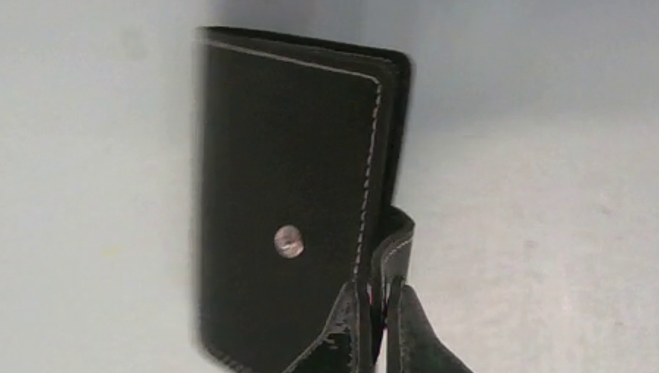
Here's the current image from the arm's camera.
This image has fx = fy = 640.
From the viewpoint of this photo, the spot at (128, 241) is 23cm away.
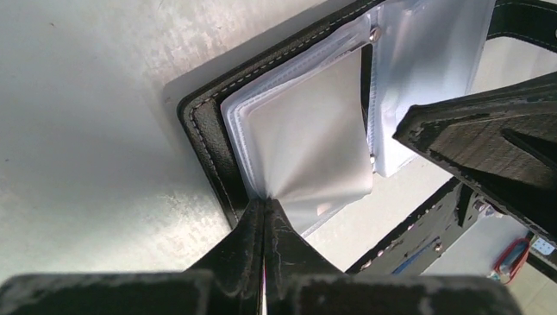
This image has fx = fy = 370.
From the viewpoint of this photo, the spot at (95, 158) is 10cm away.
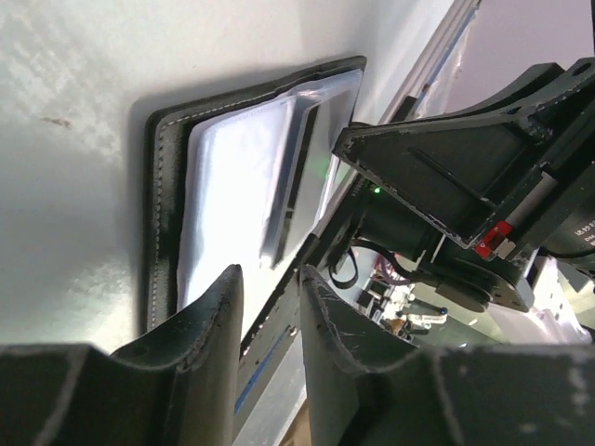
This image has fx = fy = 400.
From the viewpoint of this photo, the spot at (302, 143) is 18cm away.
